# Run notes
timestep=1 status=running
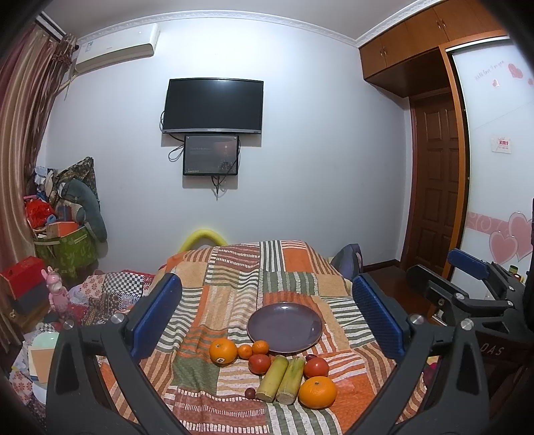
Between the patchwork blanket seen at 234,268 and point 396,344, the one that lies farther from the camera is the patchwork blanket seen at 234,268.
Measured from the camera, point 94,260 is 1.23 meters away.
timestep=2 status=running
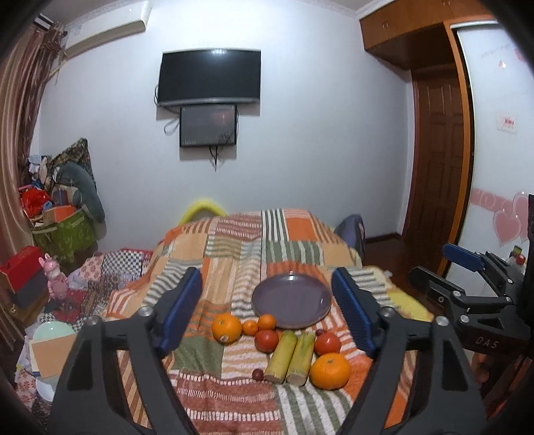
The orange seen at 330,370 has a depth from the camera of 0.24 meters.
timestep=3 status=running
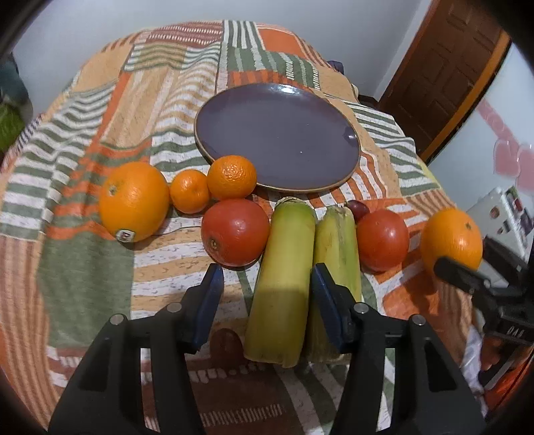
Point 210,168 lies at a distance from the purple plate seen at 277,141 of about 0.10 meters.
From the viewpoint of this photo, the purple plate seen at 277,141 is 0.22 meters away.
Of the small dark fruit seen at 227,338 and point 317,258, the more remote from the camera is point 317,258.
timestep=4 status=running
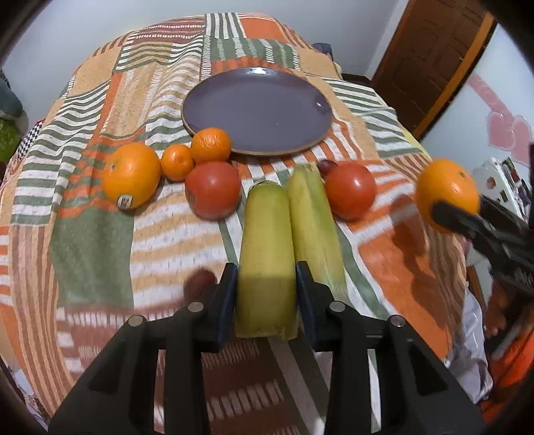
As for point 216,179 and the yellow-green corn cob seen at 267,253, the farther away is point 216,179.
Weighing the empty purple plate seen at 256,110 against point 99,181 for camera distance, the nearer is point 99,181.
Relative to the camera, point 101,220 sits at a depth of 0.15 meters.
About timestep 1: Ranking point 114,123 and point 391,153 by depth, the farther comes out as point 391,153.
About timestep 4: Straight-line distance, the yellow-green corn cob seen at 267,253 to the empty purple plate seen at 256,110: 0.20 meters.
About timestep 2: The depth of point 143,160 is 1.26 meters.
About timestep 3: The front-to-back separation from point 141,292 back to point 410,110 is 1.32 meters.
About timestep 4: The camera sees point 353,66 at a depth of 1.54 meters.
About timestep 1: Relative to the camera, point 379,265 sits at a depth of 2.06 meters.
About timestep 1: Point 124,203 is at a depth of 1.31 meters.
